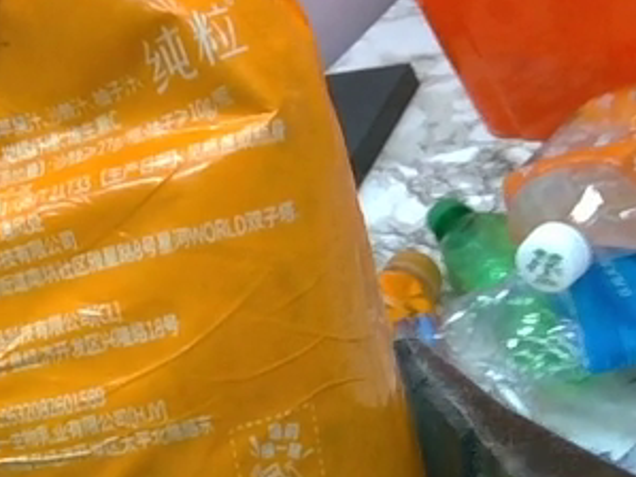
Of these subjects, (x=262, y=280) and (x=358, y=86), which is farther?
(x=358, y=86)

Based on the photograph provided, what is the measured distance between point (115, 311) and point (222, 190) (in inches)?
0.66

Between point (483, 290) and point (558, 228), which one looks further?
point (483, 290)

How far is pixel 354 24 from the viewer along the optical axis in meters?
0.95

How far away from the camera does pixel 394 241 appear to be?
63.8cm

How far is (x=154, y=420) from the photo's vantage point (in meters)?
0.09

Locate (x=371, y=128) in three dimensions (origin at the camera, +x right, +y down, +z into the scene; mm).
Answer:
(44, -93, 722)

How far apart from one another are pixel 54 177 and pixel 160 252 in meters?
0.01

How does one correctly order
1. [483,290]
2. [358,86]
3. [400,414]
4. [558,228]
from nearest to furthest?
[400,414]
[558,228]
[483,290]
[358,86]

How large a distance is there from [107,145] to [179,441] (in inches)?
1.27

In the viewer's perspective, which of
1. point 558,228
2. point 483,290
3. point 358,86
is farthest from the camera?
point 358,86

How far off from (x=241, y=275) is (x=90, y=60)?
0.03m

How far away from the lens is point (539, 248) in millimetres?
407

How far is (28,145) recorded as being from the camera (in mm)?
86

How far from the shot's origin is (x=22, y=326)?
0.09 meters

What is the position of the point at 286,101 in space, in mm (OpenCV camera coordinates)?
(-4, -15, 89)

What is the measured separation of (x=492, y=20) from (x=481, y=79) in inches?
2.44

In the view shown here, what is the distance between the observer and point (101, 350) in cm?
8.6

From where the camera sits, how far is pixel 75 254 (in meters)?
0.09

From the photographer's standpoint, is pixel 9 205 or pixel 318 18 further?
pixel 318 18

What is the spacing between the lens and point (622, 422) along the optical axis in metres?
0.45

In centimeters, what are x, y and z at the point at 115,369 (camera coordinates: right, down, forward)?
(-2.1, 1.4, 8.6)
